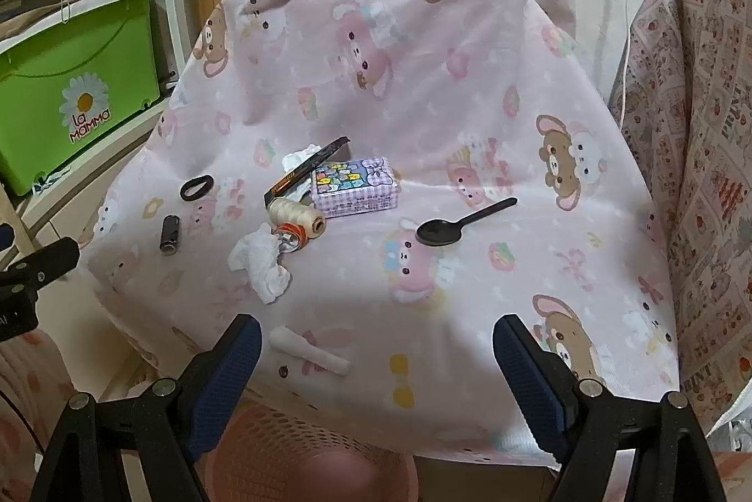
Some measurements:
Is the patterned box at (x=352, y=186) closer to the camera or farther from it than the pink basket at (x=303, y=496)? closer
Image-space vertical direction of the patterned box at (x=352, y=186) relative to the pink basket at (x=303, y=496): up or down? up
